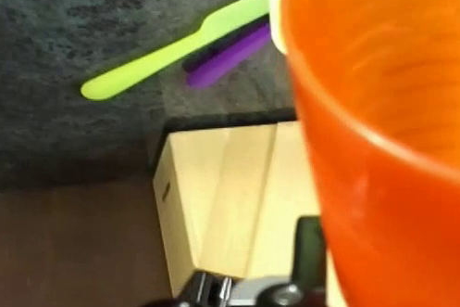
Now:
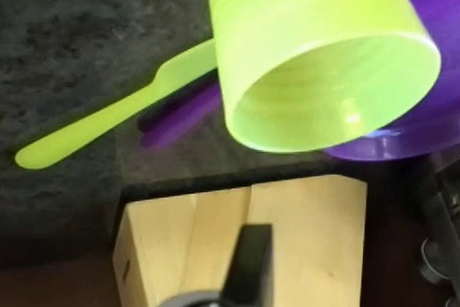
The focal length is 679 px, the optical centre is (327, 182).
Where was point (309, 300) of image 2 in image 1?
hidden
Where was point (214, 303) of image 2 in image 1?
on the gripper
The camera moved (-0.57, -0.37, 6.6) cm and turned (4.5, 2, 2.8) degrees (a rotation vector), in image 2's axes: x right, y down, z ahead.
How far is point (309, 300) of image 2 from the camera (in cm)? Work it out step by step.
Match in image 1: hidden, so can't triangulate
Depth ≈ 46.4 cm
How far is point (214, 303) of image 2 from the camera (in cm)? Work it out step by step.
Match in image 1: it moves with the camera, so can't triangulate
Depth ≈ 12.0 cm
